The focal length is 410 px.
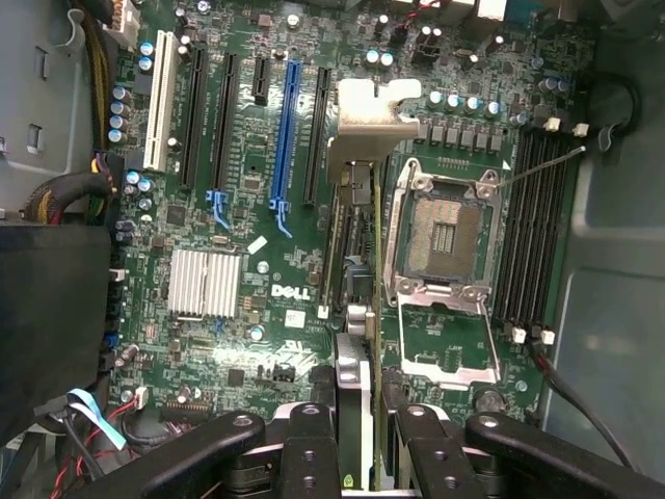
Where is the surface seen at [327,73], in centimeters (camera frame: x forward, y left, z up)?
(26.7, 0.2, 11.9)

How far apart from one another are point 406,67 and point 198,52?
137mm

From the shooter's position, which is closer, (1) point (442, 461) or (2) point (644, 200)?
(1) point (442, 461)

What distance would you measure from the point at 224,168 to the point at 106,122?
8.0cm

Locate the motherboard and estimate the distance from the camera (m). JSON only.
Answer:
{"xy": [228, 343], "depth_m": 0.281}

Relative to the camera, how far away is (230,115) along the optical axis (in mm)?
269

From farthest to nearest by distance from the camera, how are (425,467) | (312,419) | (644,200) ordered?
(644,200)
(312,419)
(425,467)

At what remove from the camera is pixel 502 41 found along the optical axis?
268 mm

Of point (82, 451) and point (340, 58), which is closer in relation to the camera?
point (82, 451)

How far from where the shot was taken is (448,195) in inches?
11.09

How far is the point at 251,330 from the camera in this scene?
28.0 cm

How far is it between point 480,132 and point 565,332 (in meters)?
0.152

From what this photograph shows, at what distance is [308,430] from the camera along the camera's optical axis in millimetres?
96

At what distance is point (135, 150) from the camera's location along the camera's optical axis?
0.867 ft

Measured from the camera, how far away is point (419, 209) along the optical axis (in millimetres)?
281

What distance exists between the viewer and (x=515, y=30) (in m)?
0.280

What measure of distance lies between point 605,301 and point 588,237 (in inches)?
1.87

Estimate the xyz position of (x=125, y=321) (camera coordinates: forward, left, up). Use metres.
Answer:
(0.275, 0.140, -0.046)
